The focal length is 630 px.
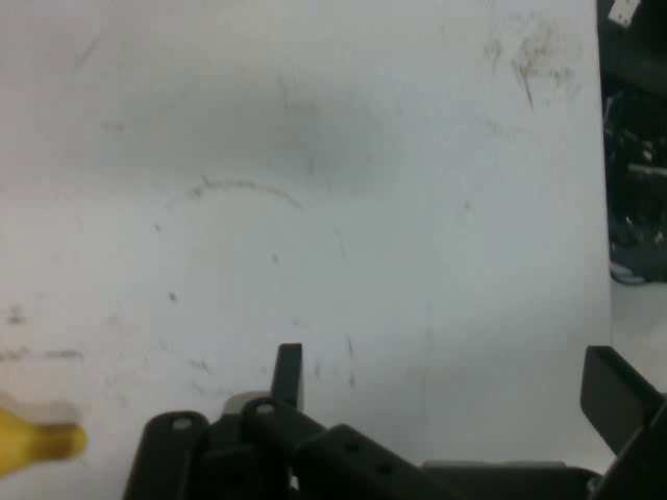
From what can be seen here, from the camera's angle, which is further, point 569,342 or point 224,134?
point 569,342

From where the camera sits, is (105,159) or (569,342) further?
(569,342)

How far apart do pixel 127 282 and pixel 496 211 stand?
0.20 meters

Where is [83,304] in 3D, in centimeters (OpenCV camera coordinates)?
(-13.1, 2.9, 33.3)

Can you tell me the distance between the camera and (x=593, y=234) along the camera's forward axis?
13.97 inches

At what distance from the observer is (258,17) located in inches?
12.58

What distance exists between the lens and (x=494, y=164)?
0.34m

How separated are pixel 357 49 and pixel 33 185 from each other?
17.9 centimetres

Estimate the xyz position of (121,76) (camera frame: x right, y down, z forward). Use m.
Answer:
(-0.106, -0.087, 0.318)

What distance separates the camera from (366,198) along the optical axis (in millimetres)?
338

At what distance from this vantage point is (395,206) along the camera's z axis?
13.37 inches

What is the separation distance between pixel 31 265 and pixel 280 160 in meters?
0.14

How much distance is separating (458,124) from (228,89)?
0.12 metres

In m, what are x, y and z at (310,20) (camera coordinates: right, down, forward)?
(-0.012, -0.117, 0.322)

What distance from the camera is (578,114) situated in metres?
0.35

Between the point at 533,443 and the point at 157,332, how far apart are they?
0.22m

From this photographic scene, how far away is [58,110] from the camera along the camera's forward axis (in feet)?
1.04

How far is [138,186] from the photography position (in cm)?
32.6

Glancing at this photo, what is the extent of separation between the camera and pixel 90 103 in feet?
1.04

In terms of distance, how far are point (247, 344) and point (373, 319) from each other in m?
0.07
